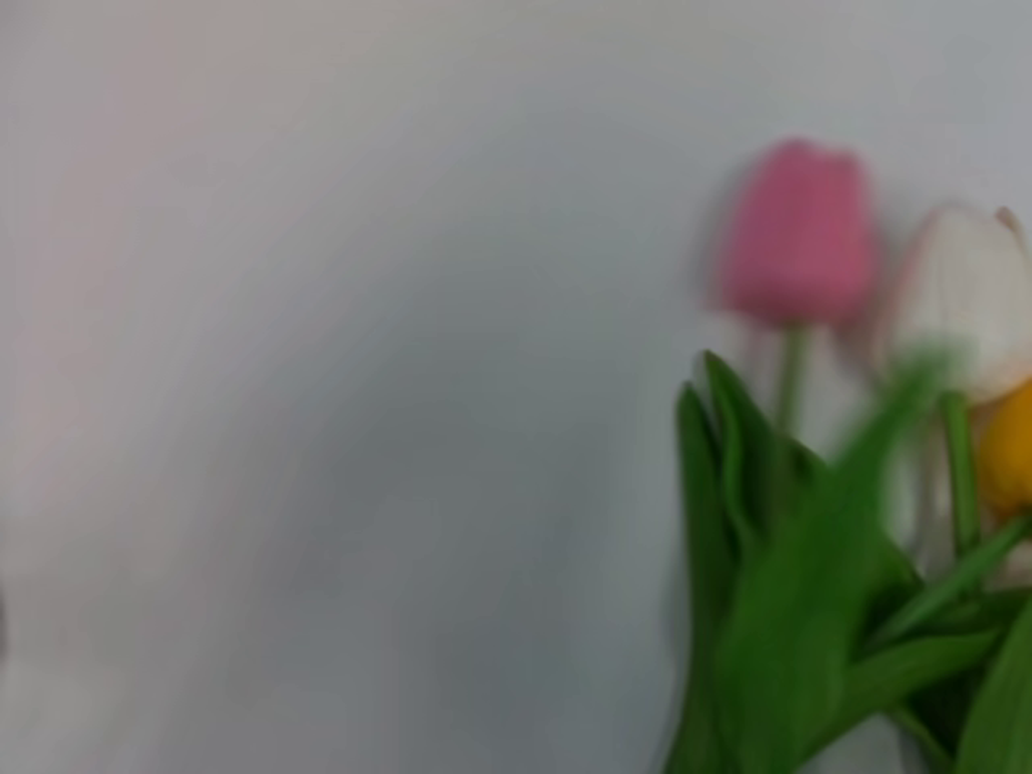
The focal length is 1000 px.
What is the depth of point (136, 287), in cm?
27.2
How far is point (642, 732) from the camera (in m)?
0.244
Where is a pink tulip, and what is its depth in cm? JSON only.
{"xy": [803, 237], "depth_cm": 25.3}
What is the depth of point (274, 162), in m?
0.282
